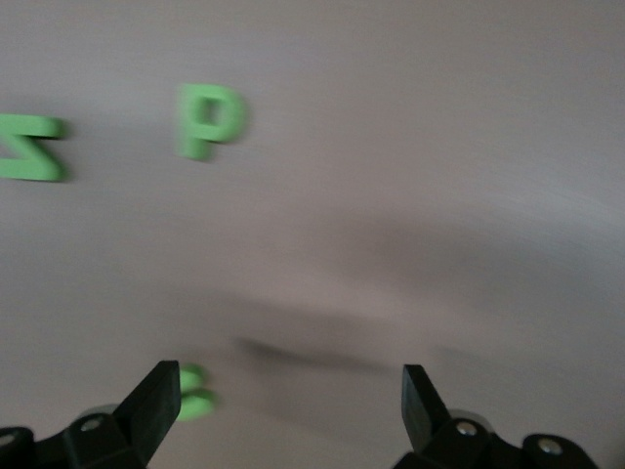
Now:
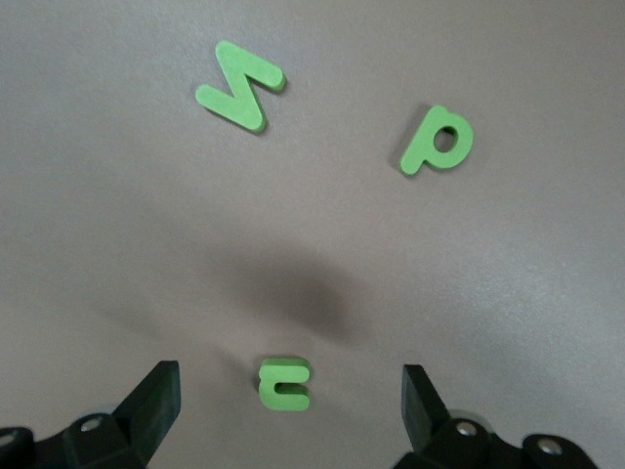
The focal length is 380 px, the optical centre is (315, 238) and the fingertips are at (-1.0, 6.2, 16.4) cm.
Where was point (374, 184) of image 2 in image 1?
[179, 180]
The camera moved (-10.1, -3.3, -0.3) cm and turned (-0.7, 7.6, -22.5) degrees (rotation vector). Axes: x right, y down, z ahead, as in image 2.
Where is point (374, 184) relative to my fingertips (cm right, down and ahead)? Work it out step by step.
In image 1: (179, 180)
Lens distortion: small
Corrected for the turn = (179, 180) rotated by (0.7, -7.6, 22.5) degrees = (156, 112)
Disparity in x = 156 - 374 = -218 px
Pixels from centre = 156 - 315 = -159 px
Depth = (focal length × move right - pixels from centre × move ahead) / disparity = (380 × (-10.1) - (-159) × (-0.3)) / (-218) = (-3838 - 47.7) / (-218) = -3885.7 / (-218) = 17.8 cm
Right of the camera = (x - centre x) × depth / focal length = (374 - 315) × 17.8 / 380 = 2.8 cm
Down from the camera = (y - centre y) × depth / focal length = (184 - 238) × 17.8 / 380 = -2.5 cm
Offset = (right, down, depth) - fingertips = (2.8, -2.5, 17.8) - (-1.0, 6.2, 16.4) = (3.8, -8.7, 1.4) cm
Would closing now pinch that exact spot? no
